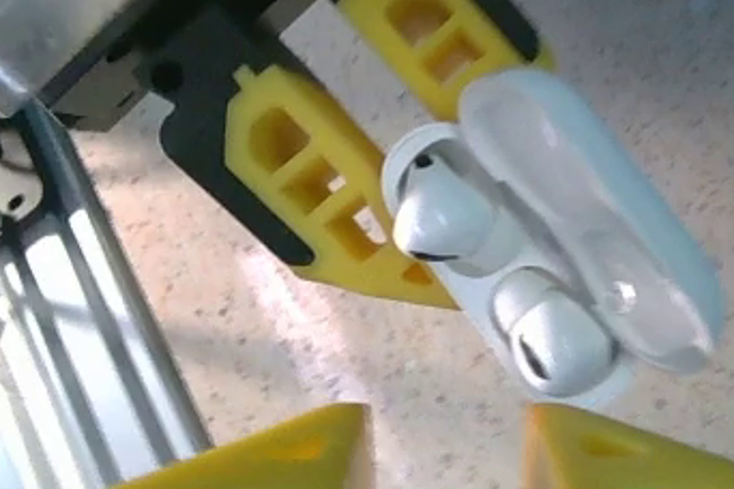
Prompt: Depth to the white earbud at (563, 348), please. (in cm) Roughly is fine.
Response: approx. 14 cm

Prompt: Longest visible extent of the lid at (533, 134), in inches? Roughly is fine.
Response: approx. 2 in

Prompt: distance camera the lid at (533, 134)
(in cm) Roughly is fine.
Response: approx. 14 cm

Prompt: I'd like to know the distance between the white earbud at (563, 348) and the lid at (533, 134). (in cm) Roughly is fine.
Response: approx. 4 cm

